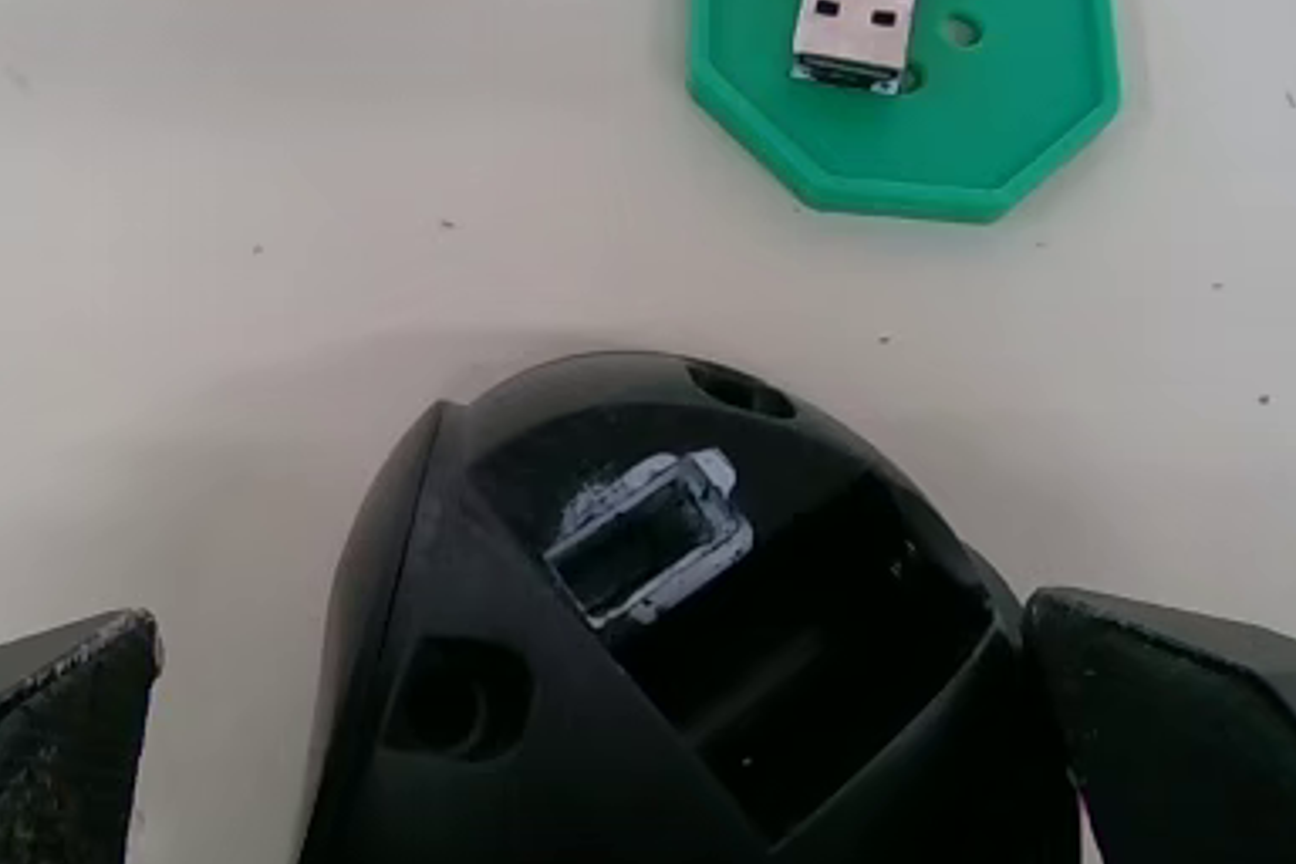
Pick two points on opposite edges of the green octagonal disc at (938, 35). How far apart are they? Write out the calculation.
Real span ≈ 4.4 cm
Endpoints: (689, 24), (1111, 44)
Span in the image = √((1111 − 689)² + (44 − 24)²) = 422 px
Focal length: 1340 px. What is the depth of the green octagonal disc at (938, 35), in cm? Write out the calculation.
Distance from the camera = focal length × real span / span in the image = 1340 × 4.4 / 422 = 14.0 cm
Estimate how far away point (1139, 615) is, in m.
0.09
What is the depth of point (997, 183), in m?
0.13
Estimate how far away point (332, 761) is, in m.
0.09
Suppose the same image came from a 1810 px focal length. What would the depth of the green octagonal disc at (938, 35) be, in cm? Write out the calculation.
Distance from the camera = focal length × real span / span in the image = 1810 × 4.4 / 422 = 18.9 cm
